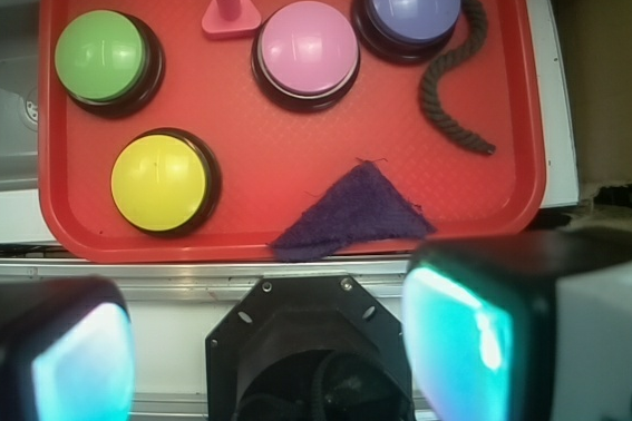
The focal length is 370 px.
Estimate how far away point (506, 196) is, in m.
0.292
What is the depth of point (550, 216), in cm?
29.9
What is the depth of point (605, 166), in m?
0.279
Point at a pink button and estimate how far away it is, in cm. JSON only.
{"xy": [307, 42], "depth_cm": 26.8}
